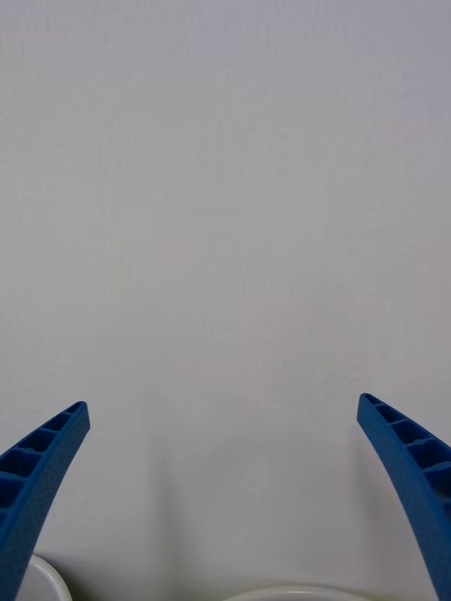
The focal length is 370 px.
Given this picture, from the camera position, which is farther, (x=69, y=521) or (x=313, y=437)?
(x=69, y=521)

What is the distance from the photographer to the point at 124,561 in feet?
0.745

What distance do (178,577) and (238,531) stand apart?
51 mm

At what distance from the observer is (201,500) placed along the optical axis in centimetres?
21.6

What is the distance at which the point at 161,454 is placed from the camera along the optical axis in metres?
0.218

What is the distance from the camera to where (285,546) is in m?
0.210

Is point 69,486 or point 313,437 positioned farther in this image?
point 69,486

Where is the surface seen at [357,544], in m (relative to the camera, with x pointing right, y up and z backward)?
(0.075, -0.136, -0.204)

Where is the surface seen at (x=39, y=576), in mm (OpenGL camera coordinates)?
(-116, -173, -230)

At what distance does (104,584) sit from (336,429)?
179 mm

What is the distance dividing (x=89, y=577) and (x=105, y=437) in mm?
96

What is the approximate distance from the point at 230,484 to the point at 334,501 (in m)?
0.059

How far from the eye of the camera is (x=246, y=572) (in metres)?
0.213

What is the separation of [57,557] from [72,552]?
0.013 m

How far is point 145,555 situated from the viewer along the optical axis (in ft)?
0.736

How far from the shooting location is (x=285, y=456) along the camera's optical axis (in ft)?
0.677

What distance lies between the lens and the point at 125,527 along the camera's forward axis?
22.4 centimetres

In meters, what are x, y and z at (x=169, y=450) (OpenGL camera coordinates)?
(-0.032, -0.088, -0.217)

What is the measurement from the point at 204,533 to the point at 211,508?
0.017 m

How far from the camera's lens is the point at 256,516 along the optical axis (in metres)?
0.212
